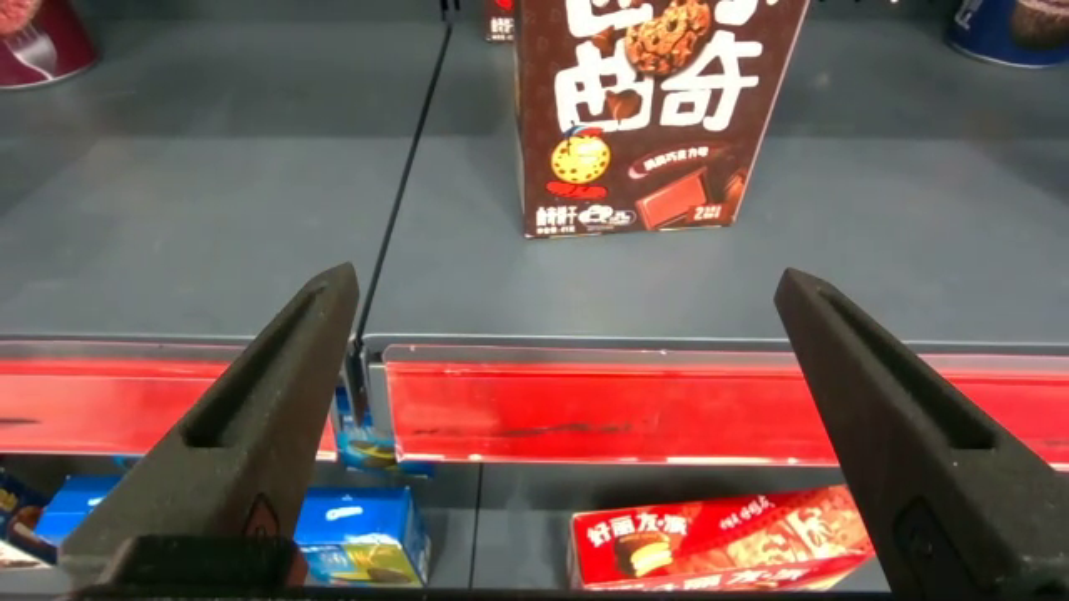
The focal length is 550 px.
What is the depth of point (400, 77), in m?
0.333
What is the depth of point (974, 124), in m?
0.289
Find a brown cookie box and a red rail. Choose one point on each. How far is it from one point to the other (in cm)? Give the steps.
Brown cookie box: pixel (660, 107), depth ≈ 19.6 cm
Red rail: pixel (585, 409), depth ≈ 19.8 cm
Offset in the image plane ≈ 11.2 cm
Depth offset = 19.8 − 19.6 = 0.2 cm
Total distance = √(offset in the image plane² + depth offset²) = √(11.2² + 0.2²) = 11.2 cm
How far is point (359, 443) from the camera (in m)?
0.208
